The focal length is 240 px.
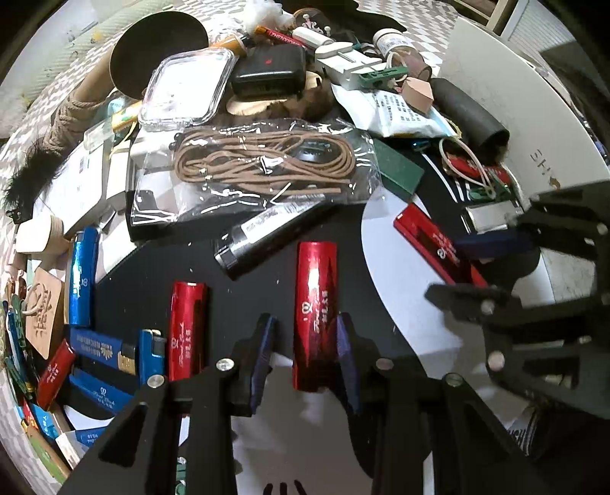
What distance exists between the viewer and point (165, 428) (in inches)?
1.75

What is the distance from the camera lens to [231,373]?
70 mm

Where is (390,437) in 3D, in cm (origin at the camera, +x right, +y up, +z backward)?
(2.1, -4.3, -4.2)

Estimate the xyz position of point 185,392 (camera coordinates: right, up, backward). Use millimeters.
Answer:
(-37, -42, -59)

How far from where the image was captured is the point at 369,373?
6.9cm

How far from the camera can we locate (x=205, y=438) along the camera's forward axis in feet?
0.139

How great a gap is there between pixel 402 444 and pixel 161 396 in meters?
0.068

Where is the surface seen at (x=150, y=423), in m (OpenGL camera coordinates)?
(-0.042, -0.045, -0.043)

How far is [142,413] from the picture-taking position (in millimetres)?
47

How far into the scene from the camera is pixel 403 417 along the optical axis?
0.047 metres

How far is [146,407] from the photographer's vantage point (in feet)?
0.159

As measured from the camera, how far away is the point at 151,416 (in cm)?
4.5

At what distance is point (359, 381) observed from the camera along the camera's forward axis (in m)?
0.067
